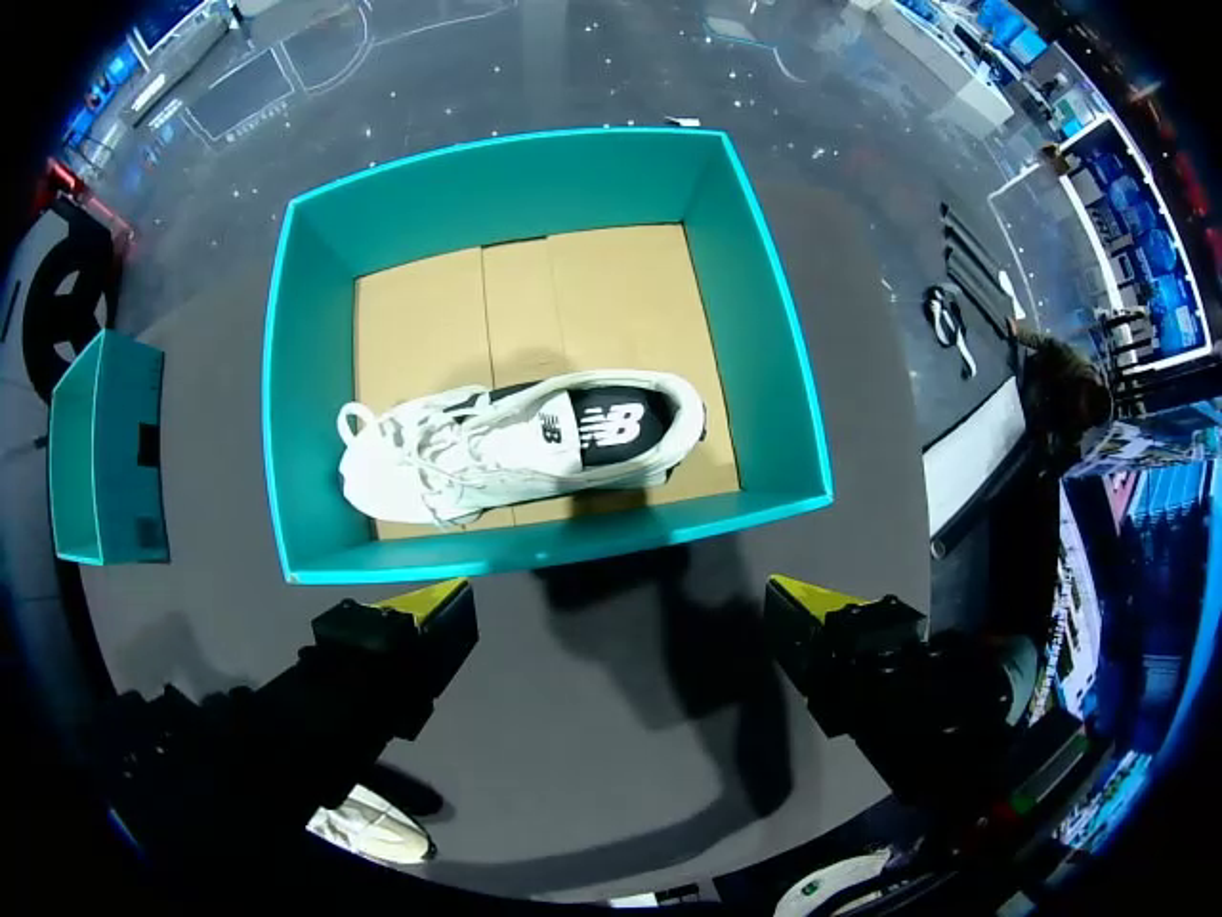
(1) I'm curious how wide the shoe is. Use m. Number only.
Solution: 0.076
(2) What's the depth to the shoe? Use m. Number only.
Solution: 0.262
